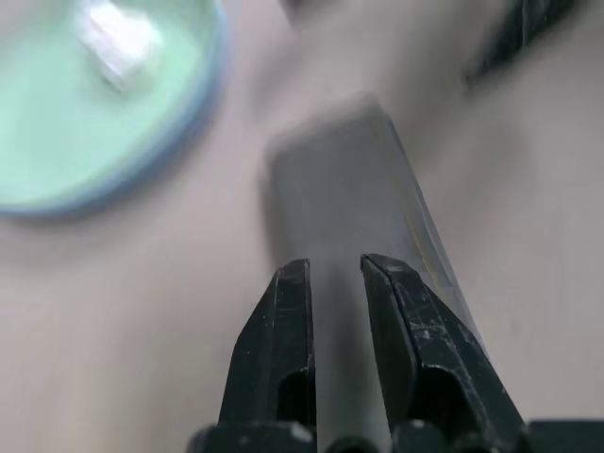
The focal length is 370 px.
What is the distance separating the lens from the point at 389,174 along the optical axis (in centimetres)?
14.5

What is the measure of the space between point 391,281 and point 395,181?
2.82 inches

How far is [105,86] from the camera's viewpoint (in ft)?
0.82

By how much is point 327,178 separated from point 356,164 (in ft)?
0.04

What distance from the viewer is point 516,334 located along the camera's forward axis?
0.449 ft

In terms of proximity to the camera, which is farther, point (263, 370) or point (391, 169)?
point (391, 169)

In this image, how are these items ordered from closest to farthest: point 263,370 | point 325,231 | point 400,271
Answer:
point 263,370 → point 400,271 → point 325,231

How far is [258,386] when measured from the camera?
0.06m

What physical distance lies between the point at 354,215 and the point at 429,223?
0.04 metres

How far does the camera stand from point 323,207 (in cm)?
14.4

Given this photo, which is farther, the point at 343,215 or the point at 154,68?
the point at 154,68

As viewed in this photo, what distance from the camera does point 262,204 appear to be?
0.18 meters

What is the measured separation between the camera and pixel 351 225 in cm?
13.7

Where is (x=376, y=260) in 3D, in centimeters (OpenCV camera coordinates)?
(1.8, 0.8, 9.2)

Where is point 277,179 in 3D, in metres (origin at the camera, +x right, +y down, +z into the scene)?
(-0.011, -0.020, 0.158)

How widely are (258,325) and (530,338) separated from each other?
114mm

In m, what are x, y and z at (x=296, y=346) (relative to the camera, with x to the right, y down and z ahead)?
(-0.001, 0.021, 0.066)

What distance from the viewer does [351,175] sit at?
14.8 centimetres

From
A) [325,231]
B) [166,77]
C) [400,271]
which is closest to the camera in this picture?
[400,271]

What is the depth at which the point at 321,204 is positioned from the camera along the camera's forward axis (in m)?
0.14

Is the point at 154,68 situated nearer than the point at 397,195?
No

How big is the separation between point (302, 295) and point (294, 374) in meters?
0.02
